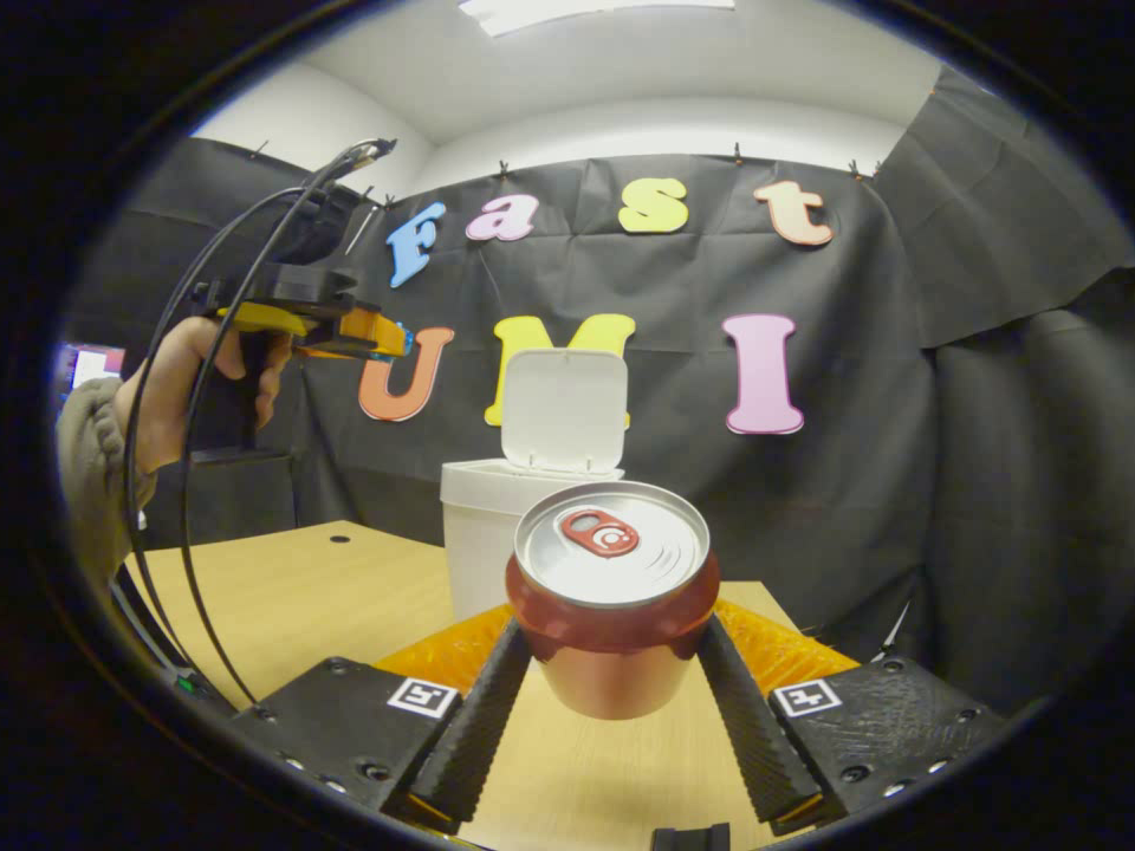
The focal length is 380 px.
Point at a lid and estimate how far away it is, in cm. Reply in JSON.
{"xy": [563, 382], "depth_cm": 55.3}
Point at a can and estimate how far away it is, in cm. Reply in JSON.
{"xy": [610, 577], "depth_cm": 9.8}
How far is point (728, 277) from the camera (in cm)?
80.6
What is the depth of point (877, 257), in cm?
68.8
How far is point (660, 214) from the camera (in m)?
0.855
